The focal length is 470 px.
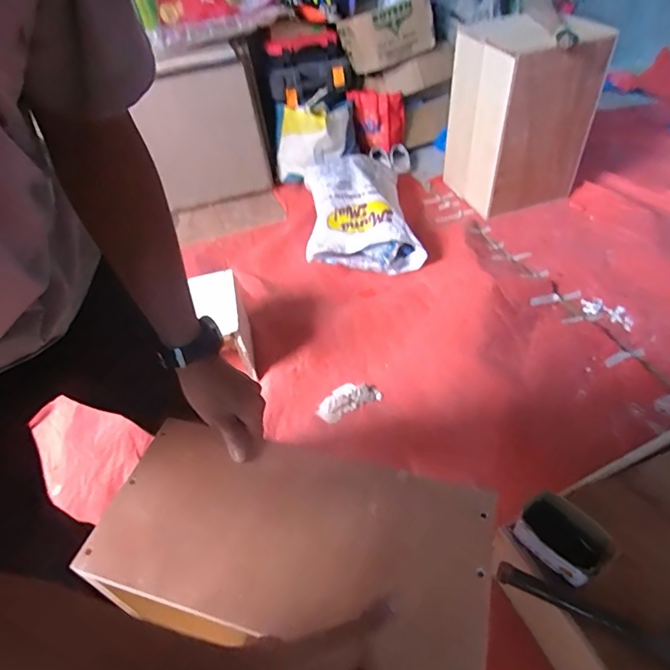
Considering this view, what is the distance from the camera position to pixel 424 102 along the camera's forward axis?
8.089 ft

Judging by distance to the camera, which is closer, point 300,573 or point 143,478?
point 300,573

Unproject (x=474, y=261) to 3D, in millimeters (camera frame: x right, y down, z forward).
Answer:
(507, -268, 1724)

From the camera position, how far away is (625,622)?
78.5 centimetres

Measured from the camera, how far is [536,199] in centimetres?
198.6

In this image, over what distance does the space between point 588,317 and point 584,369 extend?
271 mm

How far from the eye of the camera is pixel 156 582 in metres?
0.466

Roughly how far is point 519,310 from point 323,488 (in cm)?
118.3

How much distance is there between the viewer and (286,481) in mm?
541

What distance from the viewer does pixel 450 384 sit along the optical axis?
1.368 metres

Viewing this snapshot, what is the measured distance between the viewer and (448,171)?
2.121m

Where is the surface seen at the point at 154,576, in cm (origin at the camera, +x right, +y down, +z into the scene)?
(-17.9, 23.9, 47.0)

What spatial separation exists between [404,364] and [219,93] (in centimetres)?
146.7

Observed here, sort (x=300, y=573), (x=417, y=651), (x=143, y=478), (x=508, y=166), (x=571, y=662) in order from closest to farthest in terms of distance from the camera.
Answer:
(x=417, y=651)
(x=300, y=573)
(x=143, y=478)
(x=571, y=662)
(x=508, y=166)

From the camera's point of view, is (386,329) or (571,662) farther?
(386,329)

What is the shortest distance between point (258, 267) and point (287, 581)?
1.484m

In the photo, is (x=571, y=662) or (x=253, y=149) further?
(x=253, y=149)

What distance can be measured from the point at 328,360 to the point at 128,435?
23.59 inches

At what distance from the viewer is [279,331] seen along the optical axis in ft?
5.215

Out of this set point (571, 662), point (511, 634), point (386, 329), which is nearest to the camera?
point (571, 662)

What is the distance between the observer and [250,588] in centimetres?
46.5

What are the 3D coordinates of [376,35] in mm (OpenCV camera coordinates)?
(186, -1334, 2113)

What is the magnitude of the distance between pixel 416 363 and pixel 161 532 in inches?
40.11
